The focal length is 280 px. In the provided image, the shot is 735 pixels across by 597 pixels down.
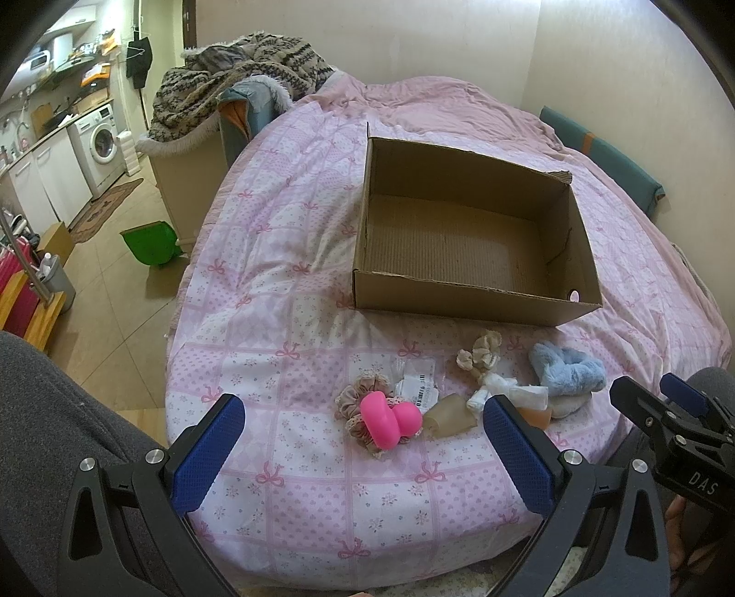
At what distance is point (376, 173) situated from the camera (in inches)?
13.45

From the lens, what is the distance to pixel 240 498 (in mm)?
178

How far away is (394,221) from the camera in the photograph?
1.219ft

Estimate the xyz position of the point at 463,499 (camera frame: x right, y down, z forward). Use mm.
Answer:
(79, 149, 180)

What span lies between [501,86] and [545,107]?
0.351 metres

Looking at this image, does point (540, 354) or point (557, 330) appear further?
point (557, 330)

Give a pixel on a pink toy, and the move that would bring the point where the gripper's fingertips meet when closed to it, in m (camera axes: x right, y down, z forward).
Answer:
(389,420), offset (0.019, 0.045, 0.067)

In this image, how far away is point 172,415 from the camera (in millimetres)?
194

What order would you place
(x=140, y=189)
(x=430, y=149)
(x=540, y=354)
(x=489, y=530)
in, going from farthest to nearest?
(x=140, y=189)
(x=430, y=149)
(x=540, y=354)
(x=489, y=530)

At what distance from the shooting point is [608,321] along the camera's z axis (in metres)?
0.336

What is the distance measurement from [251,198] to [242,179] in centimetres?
5.5

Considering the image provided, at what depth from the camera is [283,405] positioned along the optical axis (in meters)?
0.243

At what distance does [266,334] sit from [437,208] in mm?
287

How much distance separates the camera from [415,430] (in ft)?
0.680

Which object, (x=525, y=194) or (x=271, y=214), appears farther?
(x=271, y=214)

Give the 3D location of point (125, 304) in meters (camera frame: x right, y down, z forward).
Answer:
(-1.005, -0.032, 0.877)

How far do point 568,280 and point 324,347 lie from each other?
0.322 metres

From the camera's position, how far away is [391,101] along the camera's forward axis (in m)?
1.133
